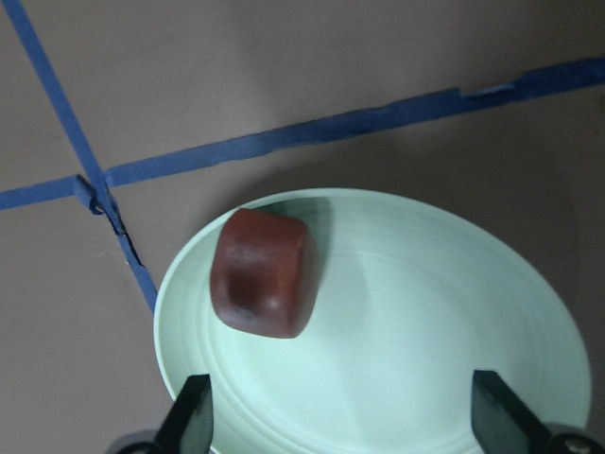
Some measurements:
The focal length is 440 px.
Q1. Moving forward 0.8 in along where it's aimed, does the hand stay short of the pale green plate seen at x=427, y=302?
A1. Yes.

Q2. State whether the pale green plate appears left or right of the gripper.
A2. right

